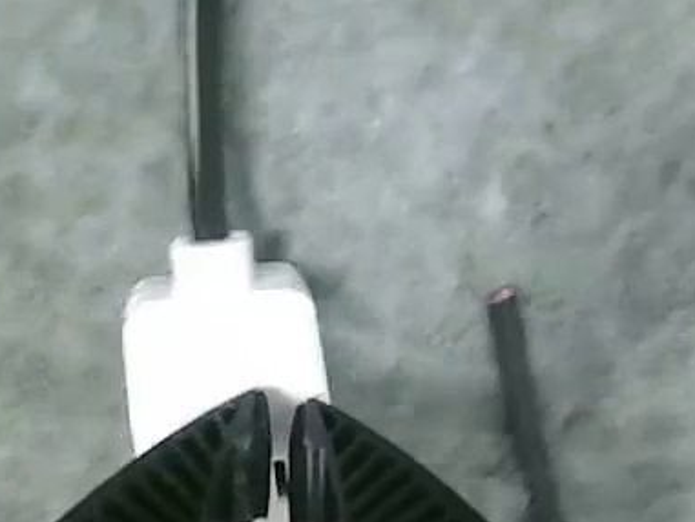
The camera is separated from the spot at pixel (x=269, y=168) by 0.129 metres.
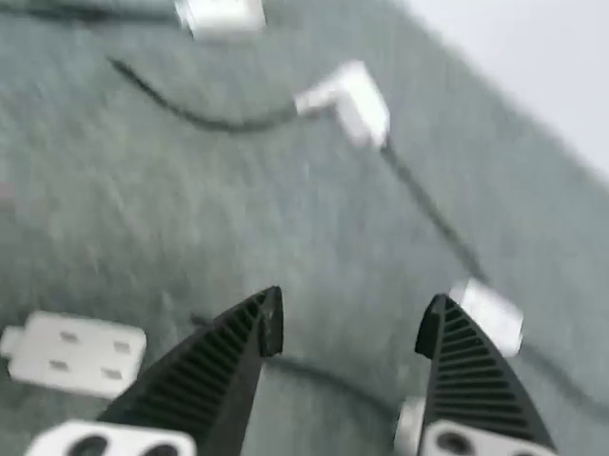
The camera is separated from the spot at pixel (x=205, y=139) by 0.266 metres.
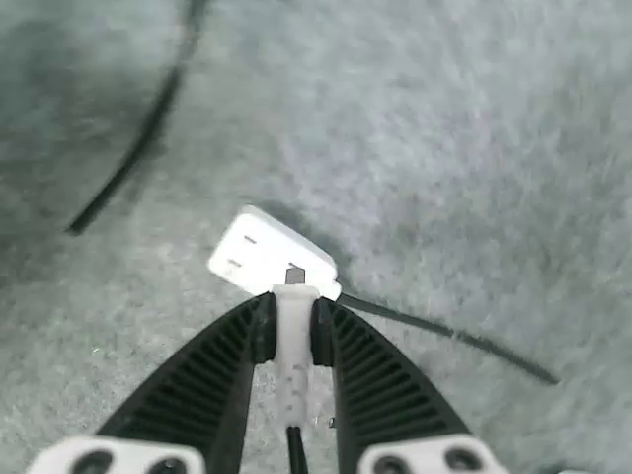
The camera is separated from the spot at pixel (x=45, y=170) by 0.189 metres.
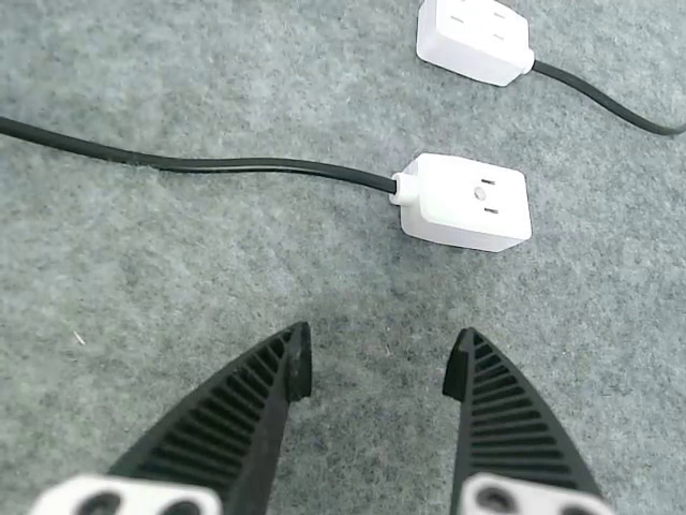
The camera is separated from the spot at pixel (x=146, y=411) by 0.141 metres.
